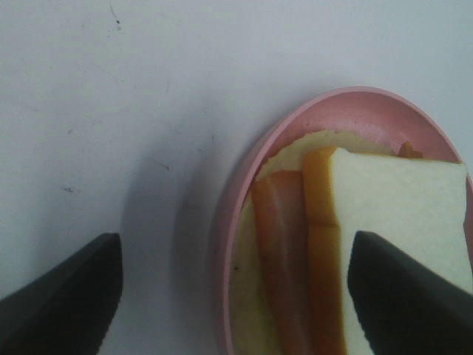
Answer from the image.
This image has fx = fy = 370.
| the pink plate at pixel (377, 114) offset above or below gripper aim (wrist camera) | up: 1.9 cm |
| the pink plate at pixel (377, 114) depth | 23.0 cm |
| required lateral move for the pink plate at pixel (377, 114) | right |
